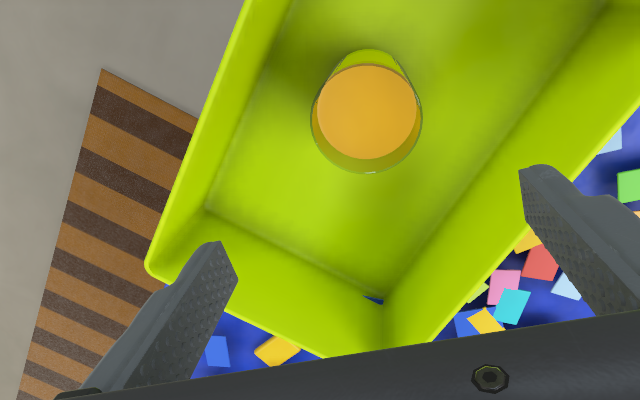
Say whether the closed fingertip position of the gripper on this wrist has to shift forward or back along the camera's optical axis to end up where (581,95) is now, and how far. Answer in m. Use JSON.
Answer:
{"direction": "forward", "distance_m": 0.199}

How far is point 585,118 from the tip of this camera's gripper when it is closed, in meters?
0.276

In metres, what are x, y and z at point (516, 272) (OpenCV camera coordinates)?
(0.236, 0.087, 0.497)

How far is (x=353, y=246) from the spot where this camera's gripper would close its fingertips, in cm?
37.9

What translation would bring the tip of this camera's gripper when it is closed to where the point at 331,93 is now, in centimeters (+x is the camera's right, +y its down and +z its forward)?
(-0.6, -10.4, 20.6)

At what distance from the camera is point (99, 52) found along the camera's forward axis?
1.197 m

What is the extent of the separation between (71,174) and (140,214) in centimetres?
25.7

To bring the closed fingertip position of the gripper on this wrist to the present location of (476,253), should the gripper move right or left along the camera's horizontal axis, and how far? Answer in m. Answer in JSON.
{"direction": "right", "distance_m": 0.130}

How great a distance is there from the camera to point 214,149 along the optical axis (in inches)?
16.60

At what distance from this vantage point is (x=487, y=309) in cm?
52.3

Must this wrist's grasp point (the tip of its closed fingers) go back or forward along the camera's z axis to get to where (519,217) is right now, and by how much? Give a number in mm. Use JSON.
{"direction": "forward", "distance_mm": 196}

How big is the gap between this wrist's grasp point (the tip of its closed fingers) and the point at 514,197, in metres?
0.271

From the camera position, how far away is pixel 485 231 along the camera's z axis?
1.287ft

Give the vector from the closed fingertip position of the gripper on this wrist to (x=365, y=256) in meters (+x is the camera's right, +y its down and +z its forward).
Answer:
(0.042, 0.062, 0.379)

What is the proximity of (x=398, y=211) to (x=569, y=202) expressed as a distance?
39.4 centimetres

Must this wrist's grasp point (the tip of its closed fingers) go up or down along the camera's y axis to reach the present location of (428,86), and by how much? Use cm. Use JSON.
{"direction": "up", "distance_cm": 13.2}

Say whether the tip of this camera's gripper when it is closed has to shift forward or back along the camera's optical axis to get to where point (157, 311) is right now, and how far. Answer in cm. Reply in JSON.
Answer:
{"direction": "back", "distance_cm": 3.0}

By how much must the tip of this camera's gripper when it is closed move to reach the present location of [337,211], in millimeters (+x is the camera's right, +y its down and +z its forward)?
(5, 3, 357)

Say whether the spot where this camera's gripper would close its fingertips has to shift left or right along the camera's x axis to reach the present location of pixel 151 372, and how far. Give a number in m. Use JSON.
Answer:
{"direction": "left", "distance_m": 0.061}

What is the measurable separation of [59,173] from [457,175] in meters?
1.370
